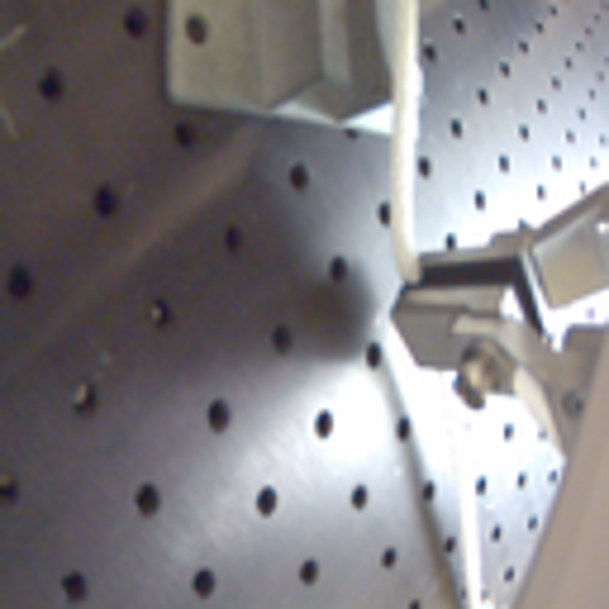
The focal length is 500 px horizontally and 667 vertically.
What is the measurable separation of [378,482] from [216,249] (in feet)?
0.261

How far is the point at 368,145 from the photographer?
0.514 ft

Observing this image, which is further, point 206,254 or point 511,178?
point 511,178

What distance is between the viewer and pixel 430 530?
0.582 feet

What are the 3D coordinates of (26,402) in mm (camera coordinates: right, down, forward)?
(-63, 16, 99)

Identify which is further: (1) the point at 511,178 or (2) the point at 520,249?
(1) the point at 511,178

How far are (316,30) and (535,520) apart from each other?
0.211 m

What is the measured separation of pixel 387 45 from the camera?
12.3cm

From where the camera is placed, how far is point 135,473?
0.114m

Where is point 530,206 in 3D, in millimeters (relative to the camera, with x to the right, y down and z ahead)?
(104, -36, 218)

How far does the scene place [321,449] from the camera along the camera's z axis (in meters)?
0.147

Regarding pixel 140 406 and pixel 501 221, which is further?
pixel 501 221

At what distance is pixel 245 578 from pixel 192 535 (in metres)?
0.020

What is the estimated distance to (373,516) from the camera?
160 millimetres

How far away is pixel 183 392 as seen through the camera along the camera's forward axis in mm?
121

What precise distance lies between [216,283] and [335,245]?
4.0 cm

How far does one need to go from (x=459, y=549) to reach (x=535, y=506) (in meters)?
0.066

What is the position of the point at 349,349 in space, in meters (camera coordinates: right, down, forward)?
(0.012, 0.010, 0.153)

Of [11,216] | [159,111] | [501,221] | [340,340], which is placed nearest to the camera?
[11,216]

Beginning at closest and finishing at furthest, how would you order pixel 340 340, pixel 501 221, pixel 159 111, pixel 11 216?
pixel 11 216 < pixel 159 111 < pixel 340 340 < pixel 501 221

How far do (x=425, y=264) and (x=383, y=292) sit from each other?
0.027 meters

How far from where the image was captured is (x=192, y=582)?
13.1 cm

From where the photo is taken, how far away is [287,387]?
0.458ft
